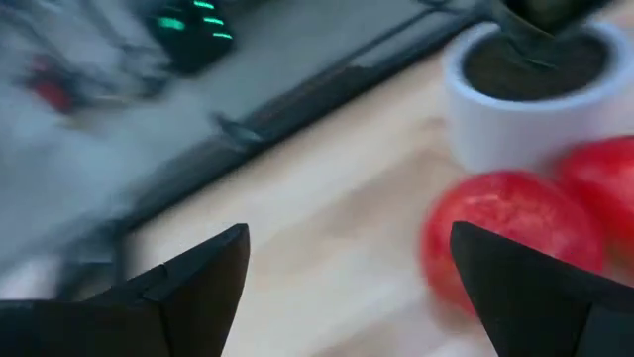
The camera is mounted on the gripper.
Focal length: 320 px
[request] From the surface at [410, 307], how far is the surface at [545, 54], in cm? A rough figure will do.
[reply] Roughly 16 cm.
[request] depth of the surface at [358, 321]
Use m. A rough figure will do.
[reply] Around 0.21 m.
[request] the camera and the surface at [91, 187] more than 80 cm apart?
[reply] No.
